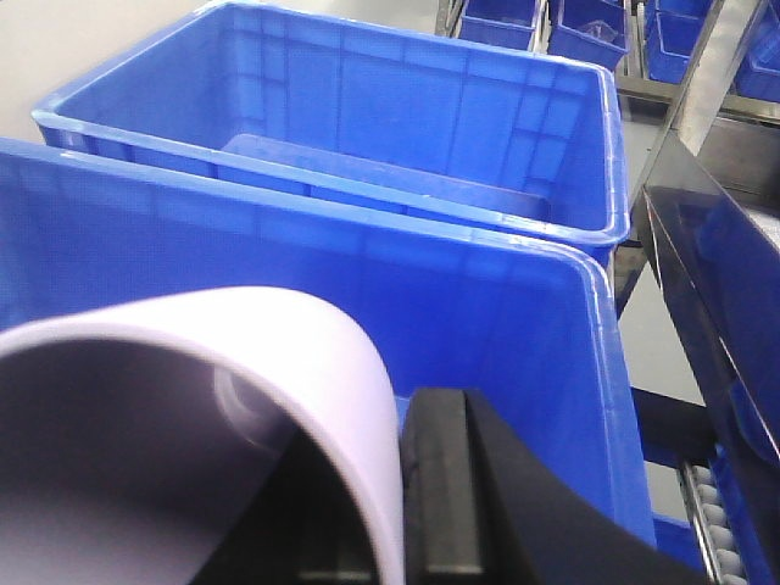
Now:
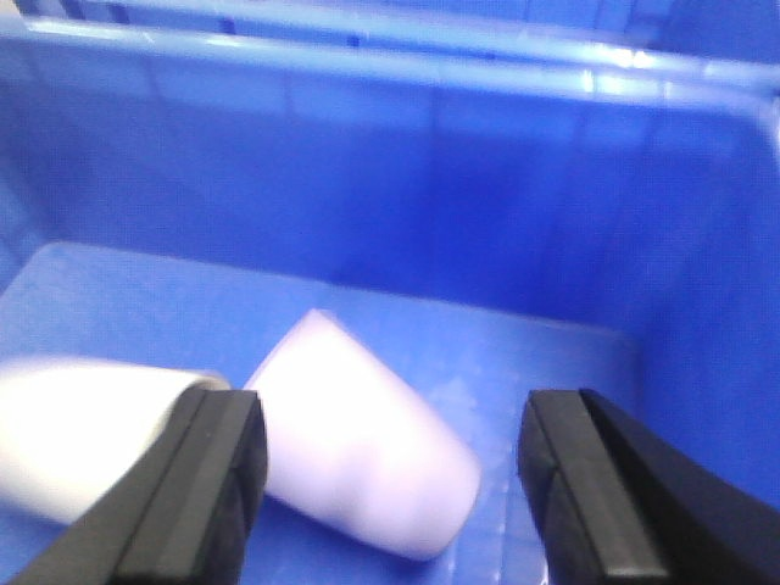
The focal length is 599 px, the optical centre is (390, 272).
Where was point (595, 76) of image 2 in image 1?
[473, 228]
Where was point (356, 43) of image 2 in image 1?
[309, 189]
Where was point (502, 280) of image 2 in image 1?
[411, 374]
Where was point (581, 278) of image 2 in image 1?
[470, 374]
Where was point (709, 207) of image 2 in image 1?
[552, 324]
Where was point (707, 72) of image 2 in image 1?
[549, 232]
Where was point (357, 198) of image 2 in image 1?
hidden
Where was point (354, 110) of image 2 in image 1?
[304, 236]
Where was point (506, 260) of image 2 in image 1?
[413, 356]
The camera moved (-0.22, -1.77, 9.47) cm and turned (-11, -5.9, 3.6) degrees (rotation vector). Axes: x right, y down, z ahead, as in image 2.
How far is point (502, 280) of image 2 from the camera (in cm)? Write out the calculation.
Match in image 1: (411, 374)
Lens distortion: small
Corrected for the turn = (411, 374) rotated by (11, 5.9, -3.6) degrees = (475, 255)
Shift in x = 475 - 502 = -27 px
Pixels from centre = 475 - 390 = 85 px
Depth = (focal length × move right - pixels from centre × move ahead) / shift = (599 × (-0.22) - 85 × 9.47) / (-27) = (-131.78 - 804.95) / (-27) = -936.73 / (-27) = 34.7 cm
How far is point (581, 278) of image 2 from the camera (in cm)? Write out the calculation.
Match in image 1: (470, 374)
Lens distortion: small
Corrected for the turn = (470, 374) rotated by (11, 5.9, -3.6) degrees = (535, 252)
Shift in x = 535 - 581 = -46 px
Pixels from centre = 535 - 390 = 145 px
Depth = (focal length × move right - pixels from centre × move ahead) / shift = (599 × (-0.22) - 145 × 9.47) / (-46) = (-131.78 - 1373.15) / (-46) = -1504.93 / (-46) = 32.7 cm
